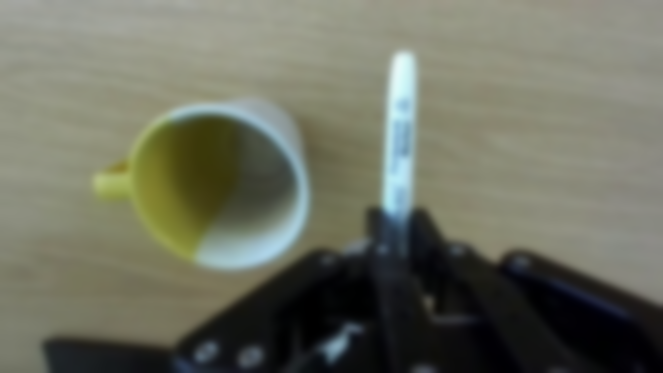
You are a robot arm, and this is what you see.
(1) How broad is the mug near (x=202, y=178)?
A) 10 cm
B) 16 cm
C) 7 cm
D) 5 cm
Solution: A
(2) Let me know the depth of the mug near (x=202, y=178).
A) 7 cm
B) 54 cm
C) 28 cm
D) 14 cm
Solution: C
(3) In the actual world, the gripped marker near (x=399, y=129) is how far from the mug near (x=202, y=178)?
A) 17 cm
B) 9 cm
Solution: A
